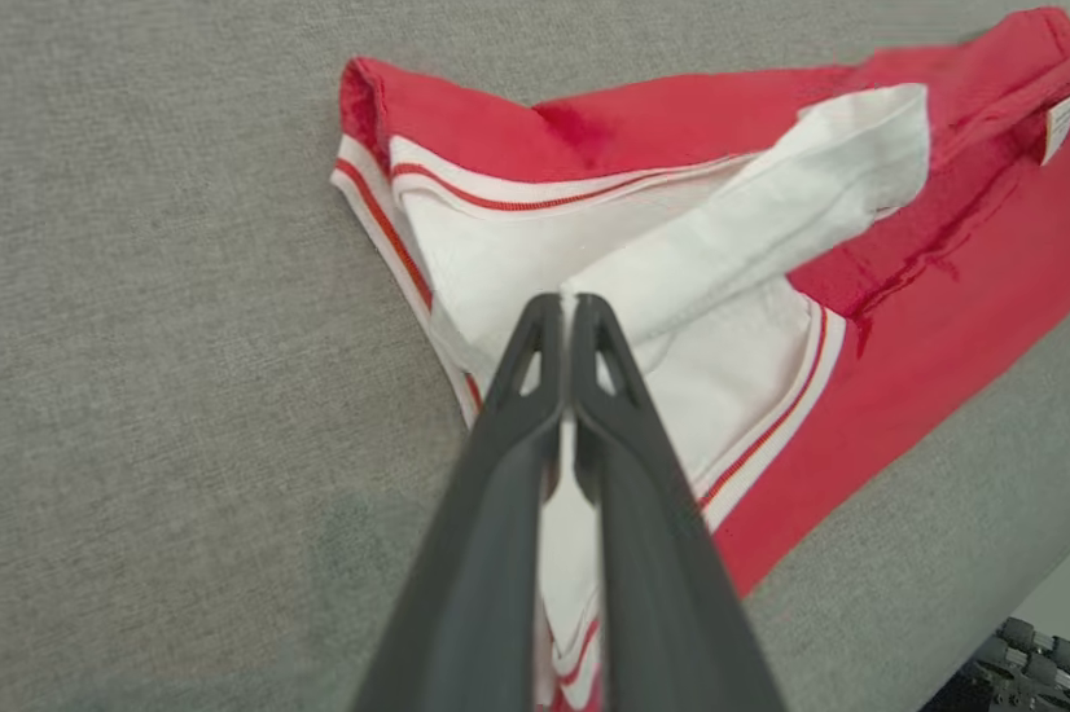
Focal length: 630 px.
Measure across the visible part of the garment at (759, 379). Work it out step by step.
True size ≈ 19.4 cm
Edges: (737, 73), (773, 563)
Size in pixels = √((773 - 737)² + (563 - 73)²) = 491 px
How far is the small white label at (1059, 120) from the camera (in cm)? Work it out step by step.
True size ≈ 3.7 cm
Edges: (1044, 162), (1068, 97)
Size in pixels = √((1068 - 1044)² + (162 - 97)²) = 69 px
Depth = focal length × true size / size in pixels = 630 × 3.7 / 69 = 33.8 cm
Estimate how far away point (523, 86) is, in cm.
24.4
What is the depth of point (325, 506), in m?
0.17
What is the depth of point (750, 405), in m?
0.22
